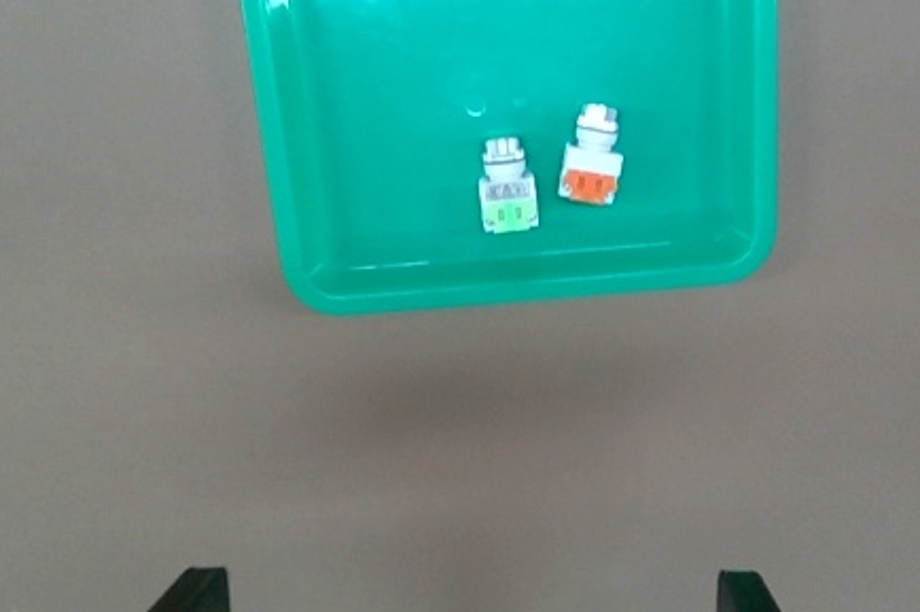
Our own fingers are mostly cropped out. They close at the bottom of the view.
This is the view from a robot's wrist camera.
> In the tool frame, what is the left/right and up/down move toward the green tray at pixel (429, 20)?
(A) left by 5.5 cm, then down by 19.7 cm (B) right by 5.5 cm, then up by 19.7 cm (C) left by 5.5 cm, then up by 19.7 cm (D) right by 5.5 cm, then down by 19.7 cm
(C) left by 5.5 cm, then up by 19.7 cm
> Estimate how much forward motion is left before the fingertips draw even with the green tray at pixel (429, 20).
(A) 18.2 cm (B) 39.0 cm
(B) 39.0 cm
